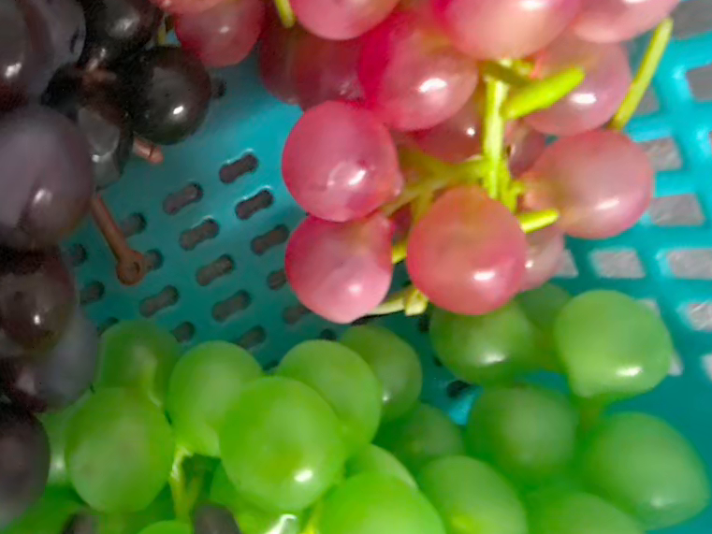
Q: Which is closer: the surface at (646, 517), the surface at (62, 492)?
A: surface at (62, 492)
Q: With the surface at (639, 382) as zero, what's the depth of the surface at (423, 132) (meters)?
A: -0.026
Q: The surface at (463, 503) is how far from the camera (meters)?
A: 0.119
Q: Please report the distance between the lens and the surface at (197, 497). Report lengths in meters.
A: 0.108
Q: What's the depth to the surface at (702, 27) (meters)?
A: 0.116
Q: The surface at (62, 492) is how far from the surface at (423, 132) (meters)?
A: 0.083
